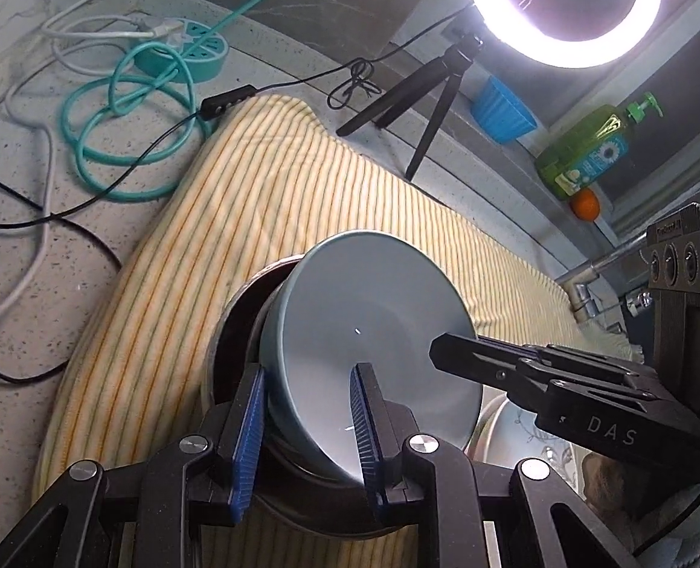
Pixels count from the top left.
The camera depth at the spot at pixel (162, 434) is 16.9 centimeters.
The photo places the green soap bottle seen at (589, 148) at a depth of 50.8 centimeters.
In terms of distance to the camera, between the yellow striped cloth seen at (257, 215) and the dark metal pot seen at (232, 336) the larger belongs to the yellow striped cloth.
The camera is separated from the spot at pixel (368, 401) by 10.0 centimeters.
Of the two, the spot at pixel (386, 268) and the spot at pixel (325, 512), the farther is the spot at pixel (386, 268).
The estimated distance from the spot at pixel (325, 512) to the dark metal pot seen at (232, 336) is 8.5 centimeters.
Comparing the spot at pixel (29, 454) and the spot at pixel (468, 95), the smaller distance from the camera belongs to the spot at pixel (29, 454).
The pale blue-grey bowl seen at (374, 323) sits 17.3 centimeters from the camera.
